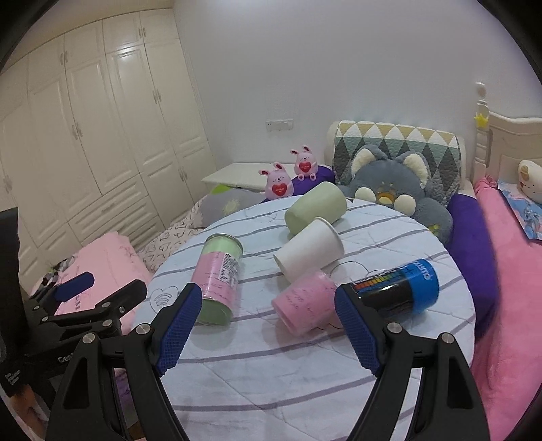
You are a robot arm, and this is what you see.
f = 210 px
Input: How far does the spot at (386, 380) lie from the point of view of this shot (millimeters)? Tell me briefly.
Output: Along the camera's viewing axis, the spot at (386, 380) is 48 mm out.
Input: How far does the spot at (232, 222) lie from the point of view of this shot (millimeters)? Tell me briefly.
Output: Along the camera's viewing axis, the spot at (232, 222) is 489 mm out.
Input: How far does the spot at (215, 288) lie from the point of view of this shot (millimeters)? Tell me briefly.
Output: Along the camera's viewing axis, the spot at (215, 288) is 252 mm out.
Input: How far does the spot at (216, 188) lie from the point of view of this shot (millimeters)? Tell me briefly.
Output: Along the camera's viewing axis, the spot at (216, 188) is 1468 mm out.
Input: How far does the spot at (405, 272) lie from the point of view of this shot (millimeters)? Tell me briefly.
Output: Along the camera's viewing axis, the spot at (405, 272) is 197 mm out.
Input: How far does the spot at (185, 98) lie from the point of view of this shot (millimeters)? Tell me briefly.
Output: Along the camera's viewing axis, the spot at (185, 98) is 1649 mm out.
